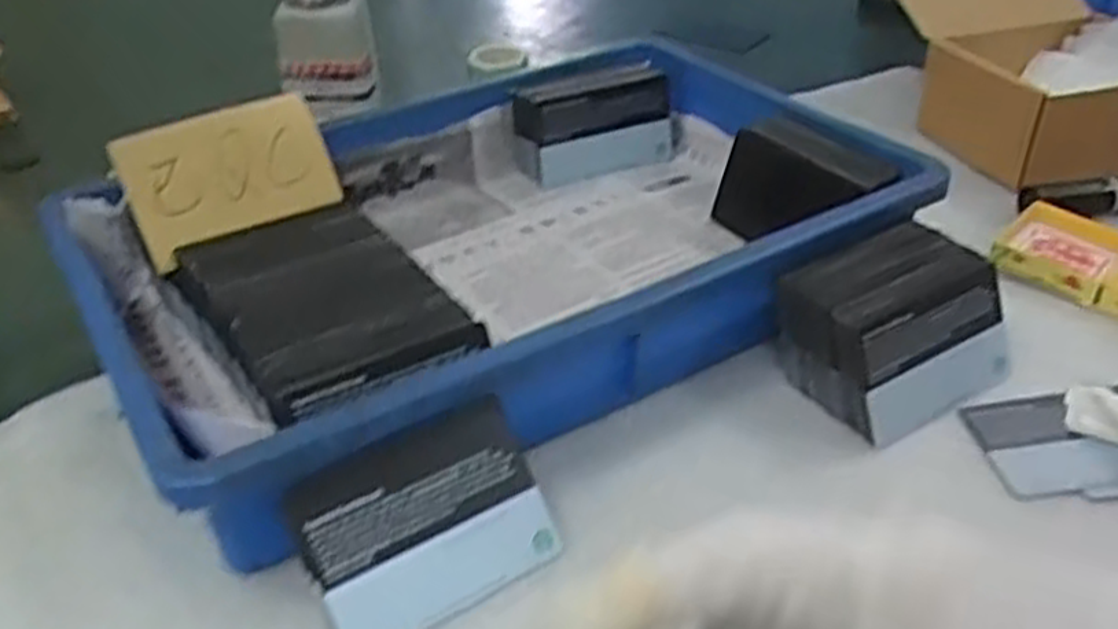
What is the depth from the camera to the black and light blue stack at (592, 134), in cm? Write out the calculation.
Edges: (514, 144), (669, 106)
Real span across the line of sight ≈ 9.6 cm
Span in pixels = sqrt((669 - 514)^2 + (144 - 106)^2) = 160 px
Focal length ≈ 1010 px
Depth = focal length * real span / span in pixels = 1010 * 9.6 / 160 = 60.6 cm
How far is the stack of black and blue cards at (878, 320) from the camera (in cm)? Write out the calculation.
Edges: (787, 380), (997, 276)
Real span across the line of sight ≈ 10.1 cm
Span in pixels = sqrt((997 - 787)^2 + (380 - 276)^2) = 234 px
Depth = focal length * real span / span in pixels = 1010 * 10.1 / 234 = 43.6 cm
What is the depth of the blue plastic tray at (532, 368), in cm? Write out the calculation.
Edges: (152, 482), (923, 153)
Real span across the line of sight ≈ 41.3 cm
Span in pixels = sqrt((923 - 152)^2 + (482 - 153)^2) = 838 px
Depth = focal length * real span / span in pixels = 1010 * 41.3 / 838 = 49.8 cm
